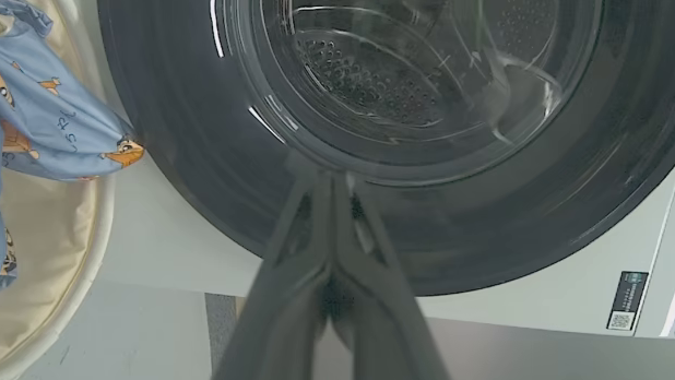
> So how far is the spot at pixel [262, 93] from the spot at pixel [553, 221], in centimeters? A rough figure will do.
27 centimeters
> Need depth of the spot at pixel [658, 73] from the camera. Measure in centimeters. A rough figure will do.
39 centimeters
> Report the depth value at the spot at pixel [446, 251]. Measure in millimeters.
469 millimeters
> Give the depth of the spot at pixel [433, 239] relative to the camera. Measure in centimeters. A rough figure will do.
48 centimeters
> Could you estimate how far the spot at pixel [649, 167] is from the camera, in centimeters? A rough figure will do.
41 centimeters
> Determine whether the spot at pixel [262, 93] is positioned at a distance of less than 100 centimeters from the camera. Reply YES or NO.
YES
